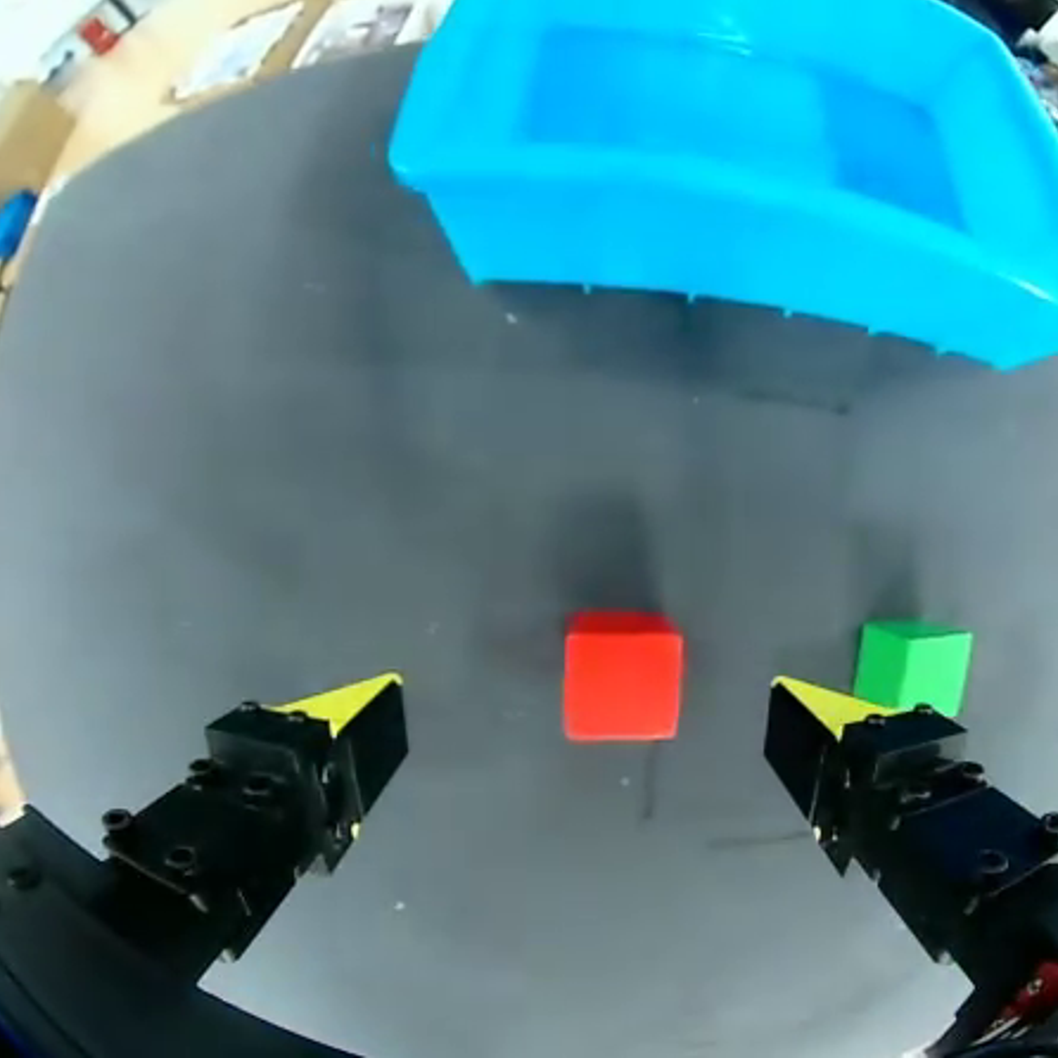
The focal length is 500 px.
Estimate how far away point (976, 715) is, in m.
0.152
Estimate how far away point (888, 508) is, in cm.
15.3
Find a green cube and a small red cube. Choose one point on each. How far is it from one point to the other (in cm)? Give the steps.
Green cube: pixel (914, 665), depth: about 12.3 cm
Small red cube: pixel (620, 653), depth: about 12.2 cm
Difference across the image: about 9.3 cm
Depth difference = 12.3 - 12.2 = 0.1 cm
Straight-line distance = sqrt(difference across the image^2 + depth difference^2) = sqrt(9.3^2 + 0.1^2) = 9.3 cm
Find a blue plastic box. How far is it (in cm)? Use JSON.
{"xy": [689, 107], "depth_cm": 15.5}
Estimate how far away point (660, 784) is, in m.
0.150
